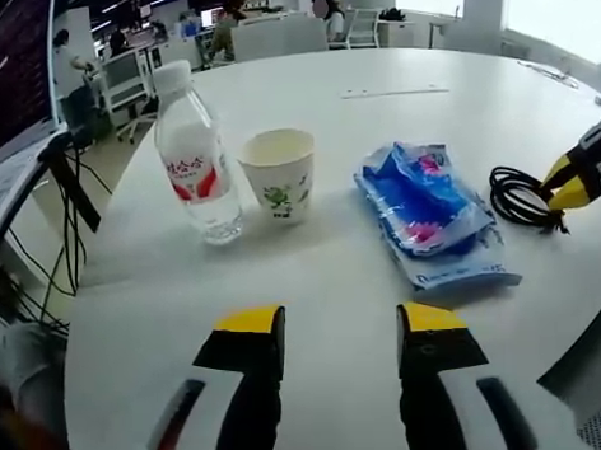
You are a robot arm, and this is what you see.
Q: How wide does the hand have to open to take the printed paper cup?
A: 6.1 cm
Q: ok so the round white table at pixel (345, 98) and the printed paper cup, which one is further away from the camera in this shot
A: the round white table
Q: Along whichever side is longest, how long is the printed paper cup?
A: 8.8 cm
